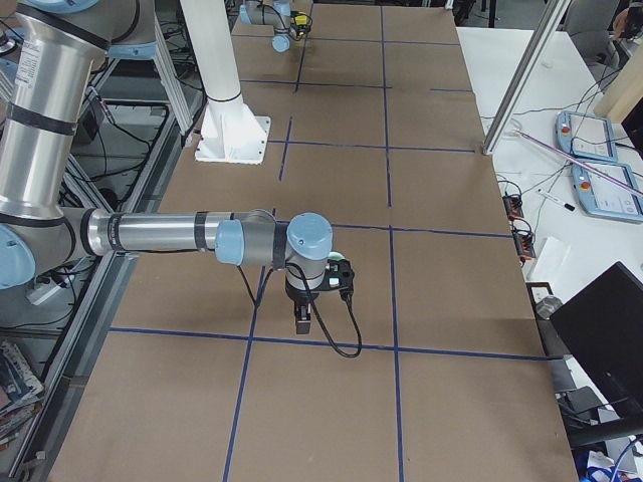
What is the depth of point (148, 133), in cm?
261.5
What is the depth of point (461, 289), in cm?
111.2
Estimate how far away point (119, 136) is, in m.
2.551
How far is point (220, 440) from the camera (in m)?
0.885
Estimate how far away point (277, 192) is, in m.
1.335
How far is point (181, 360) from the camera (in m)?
0.989
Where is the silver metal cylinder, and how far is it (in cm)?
(548, 305), 109.9 cm
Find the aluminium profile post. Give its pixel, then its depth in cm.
(553, 20), 101.7 cm
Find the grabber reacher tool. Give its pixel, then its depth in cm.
(542, 143), 164.2 cm
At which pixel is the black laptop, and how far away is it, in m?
(602, 324), 0.824 m
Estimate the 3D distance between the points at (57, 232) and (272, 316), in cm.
58.6
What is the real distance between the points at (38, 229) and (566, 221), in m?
1.584
